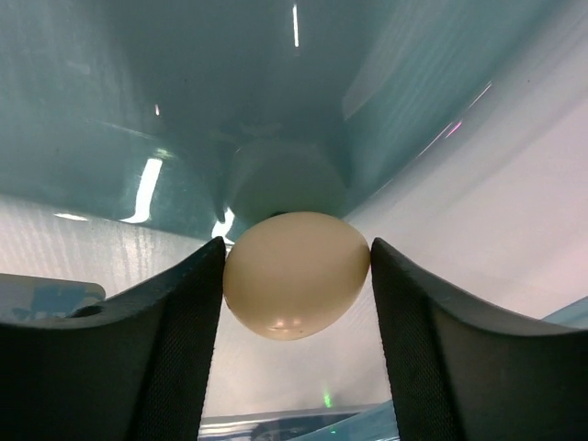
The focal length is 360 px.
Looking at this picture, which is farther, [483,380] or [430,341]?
[430,341]

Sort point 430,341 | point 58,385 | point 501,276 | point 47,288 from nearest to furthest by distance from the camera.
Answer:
point 58,385, point 430,341, point 47,288, point 501,276

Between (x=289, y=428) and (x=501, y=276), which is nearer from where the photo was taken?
(x=501, y=276)

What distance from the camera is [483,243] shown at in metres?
0.20

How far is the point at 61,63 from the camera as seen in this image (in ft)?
0.33

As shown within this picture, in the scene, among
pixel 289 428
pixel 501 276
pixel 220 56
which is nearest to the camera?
pixel 220 56

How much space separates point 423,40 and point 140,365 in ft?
0.37

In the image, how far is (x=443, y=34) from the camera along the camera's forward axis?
108mm

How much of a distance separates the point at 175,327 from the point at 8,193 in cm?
8.6

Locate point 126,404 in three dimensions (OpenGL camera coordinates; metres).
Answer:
(-0.034, -0.039, -0.067)

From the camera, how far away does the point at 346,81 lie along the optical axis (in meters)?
0.11

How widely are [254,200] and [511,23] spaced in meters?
0.10

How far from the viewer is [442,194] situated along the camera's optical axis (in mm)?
163

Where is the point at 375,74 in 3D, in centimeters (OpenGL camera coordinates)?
(2.3, 4.0, -11.4)

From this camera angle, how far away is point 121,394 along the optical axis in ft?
0.21

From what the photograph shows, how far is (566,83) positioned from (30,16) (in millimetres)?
167

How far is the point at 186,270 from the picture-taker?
0.342 feet

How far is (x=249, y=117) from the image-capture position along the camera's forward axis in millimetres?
118

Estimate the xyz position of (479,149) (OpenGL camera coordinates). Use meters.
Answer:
(0.072, 0.021, -0.146)

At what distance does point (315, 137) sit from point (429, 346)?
77 mm

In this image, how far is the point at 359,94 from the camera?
11.8 cm

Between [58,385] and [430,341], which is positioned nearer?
[58,385]

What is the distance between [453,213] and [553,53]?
7.9 cm
